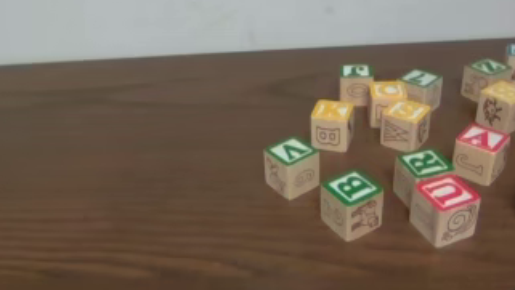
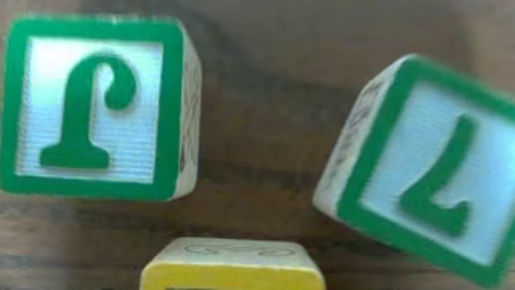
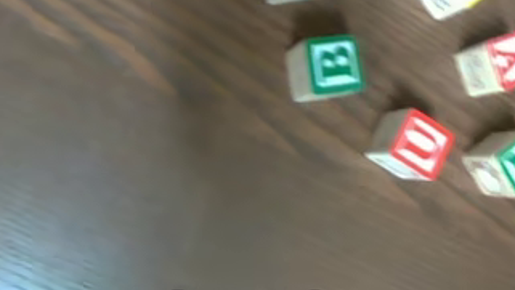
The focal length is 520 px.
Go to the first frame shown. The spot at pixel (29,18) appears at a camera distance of sixty-one centimetres.
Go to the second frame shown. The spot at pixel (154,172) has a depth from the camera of eight centimetres.
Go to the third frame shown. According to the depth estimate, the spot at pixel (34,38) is twenty-seven centimetres from the camera.
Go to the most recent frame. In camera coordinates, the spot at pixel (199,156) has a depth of twenty-nine centimetres.
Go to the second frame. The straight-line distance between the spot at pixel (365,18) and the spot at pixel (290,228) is five centimetres.
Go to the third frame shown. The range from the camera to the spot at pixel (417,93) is thirty-two centimetres.
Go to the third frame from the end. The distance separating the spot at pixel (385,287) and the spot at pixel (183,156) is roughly twenty centimetres.
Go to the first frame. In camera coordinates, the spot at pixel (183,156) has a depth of forty-four centimetres.
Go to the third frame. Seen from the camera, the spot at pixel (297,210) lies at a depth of thirty centimetres.
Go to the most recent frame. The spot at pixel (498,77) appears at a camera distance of thirty centimetres.
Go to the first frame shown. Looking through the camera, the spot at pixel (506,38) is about sixty centimetres away.
